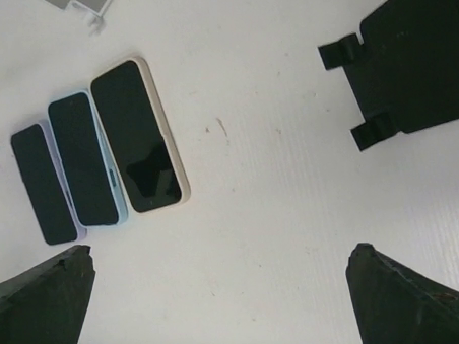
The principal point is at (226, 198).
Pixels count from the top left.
In inches, what is the displacement from the camera's optical center to the phone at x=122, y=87? Use the axes x right, y down, z forward.
[-4.0, -4.3, 17.0]
